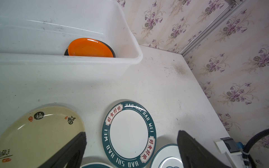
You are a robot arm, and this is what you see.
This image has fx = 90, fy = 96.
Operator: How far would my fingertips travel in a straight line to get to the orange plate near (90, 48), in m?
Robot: 0.363 meters
